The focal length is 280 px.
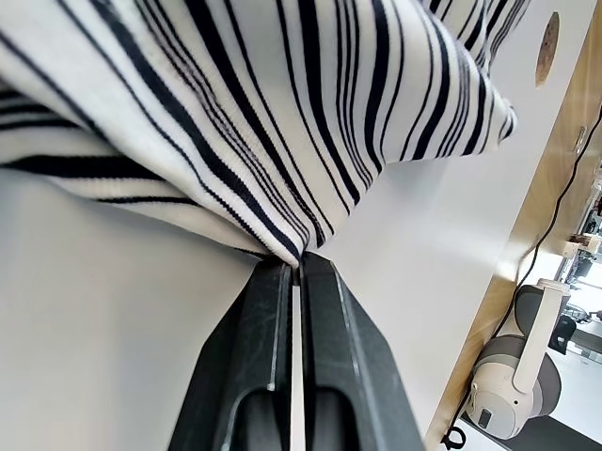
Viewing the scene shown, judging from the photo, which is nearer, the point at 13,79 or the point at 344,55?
the point at 13,79

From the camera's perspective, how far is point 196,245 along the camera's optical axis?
0.260 ft

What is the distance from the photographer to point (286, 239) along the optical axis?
0.301 feet

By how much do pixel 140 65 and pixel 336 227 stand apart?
7.7 cm

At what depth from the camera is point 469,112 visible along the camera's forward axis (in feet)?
0.362

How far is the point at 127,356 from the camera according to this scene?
8.0 centimetres

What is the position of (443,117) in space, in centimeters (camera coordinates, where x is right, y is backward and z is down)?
(5.4, -10.7, -4.7)

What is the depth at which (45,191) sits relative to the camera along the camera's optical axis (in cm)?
6.2

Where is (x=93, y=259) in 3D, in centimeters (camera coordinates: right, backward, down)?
(-5.0, -6.9, 0.4)

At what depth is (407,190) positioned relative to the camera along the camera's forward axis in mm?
147

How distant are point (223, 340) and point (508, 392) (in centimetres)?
51.1

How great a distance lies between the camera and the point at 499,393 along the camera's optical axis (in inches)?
16.48

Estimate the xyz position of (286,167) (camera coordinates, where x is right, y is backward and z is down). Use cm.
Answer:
(-0.4, -8.8, -2.3)

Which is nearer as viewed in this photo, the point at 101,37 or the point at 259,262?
the point at 101,37

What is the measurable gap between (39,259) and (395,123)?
0.111m

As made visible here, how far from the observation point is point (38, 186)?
0.201 feet

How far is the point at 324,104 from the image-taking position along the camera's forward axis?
8.7cm

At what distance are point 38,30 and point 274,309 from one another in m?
0.074

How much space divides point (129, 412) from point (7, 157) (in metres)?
0.074

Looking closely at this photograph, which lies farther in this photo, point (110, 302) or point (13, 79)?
point (110, 302)

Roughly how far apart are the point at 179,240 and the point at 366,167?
0.072m
